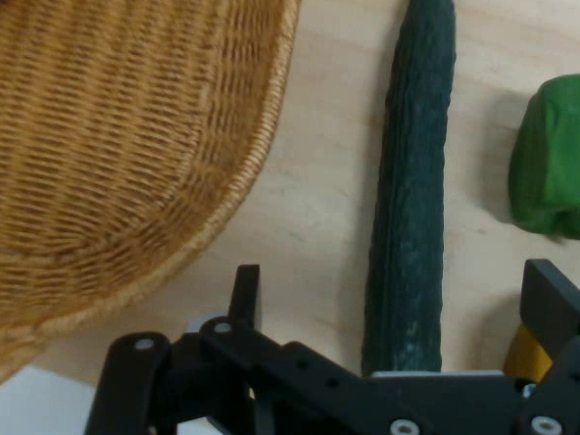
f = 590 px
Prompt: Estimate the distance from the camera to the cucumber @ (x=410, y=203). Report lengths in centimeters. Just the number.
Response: 28.8

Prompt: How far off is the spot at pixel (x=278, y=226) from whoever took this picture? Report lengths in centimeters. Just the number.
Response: 30.9

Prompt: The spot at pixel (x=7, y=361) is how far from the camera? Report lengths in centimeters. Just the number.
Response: 21.6

